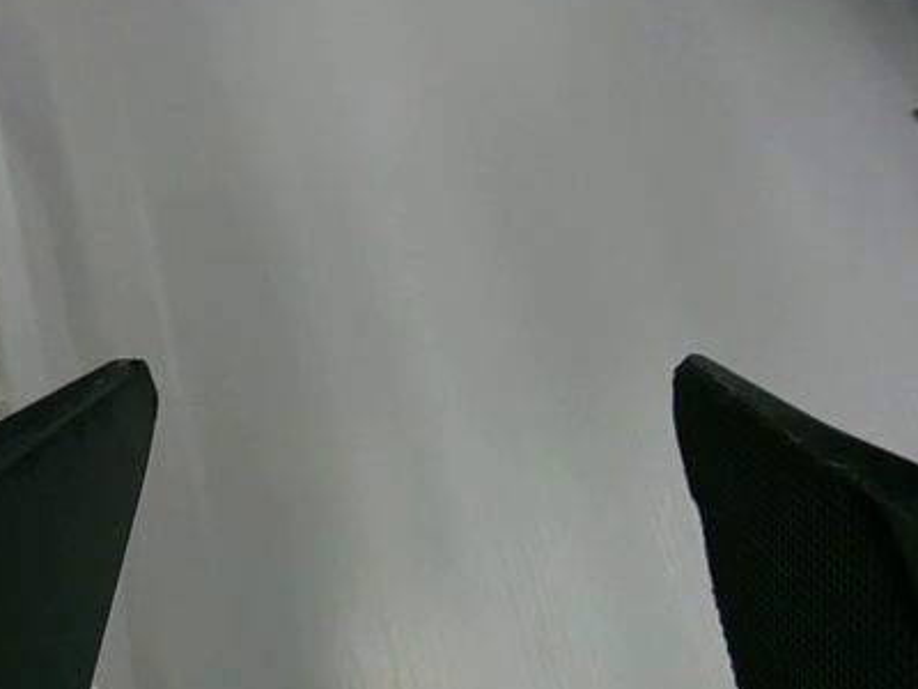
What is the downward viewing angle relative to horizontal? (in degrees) 76
